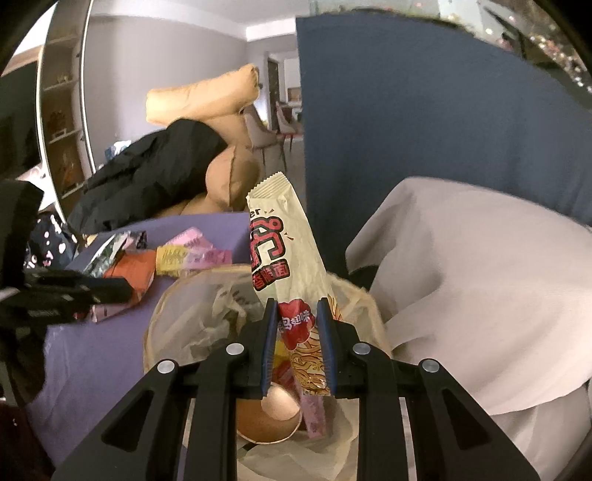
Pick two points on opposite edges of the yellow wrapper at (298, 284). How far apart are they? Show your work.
Physical span ≈ 4.2 cm
Edge pixels: (260, 298), (326, 275)
Span in the image = sqrt((326 - 260)^2 + (298 - 275)^2) = 70 px
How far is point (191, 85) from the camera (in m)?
0.873
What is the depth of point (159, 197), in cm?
60.1
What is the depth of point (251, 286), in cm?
29.5
